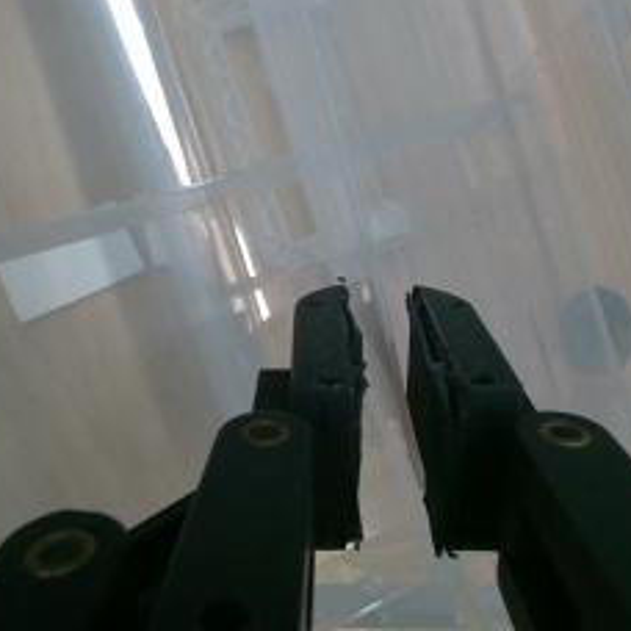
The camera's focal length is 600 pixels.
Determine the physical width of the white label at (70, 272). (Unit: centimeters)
about 2.1 centimeters

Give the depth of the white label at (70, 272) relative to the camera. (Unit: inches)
about 9.4 inches

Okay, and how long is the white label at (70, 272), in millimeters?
about 52 millimeters

